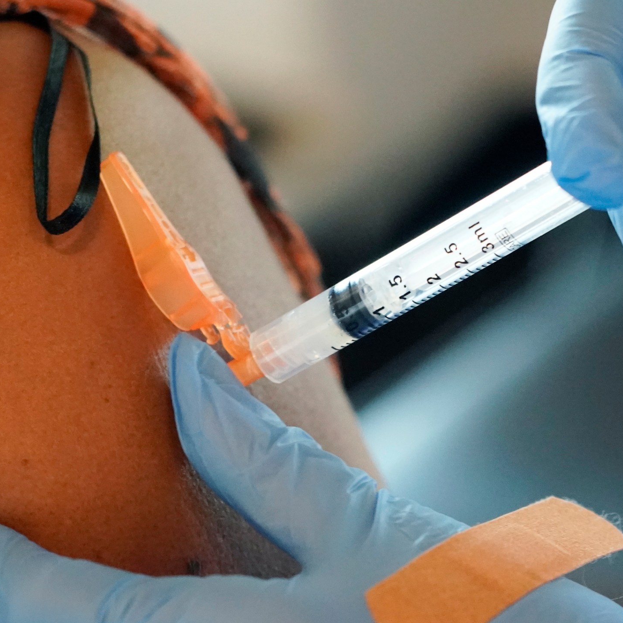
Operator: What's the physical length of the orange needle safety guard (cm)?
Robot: About 4.7 centimeters
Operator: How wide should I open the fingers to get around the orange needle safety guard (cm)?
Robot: About 1.1 centimeters
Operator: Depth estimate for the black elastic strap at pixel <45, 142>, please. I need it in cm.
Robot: About 14.2 centimeters
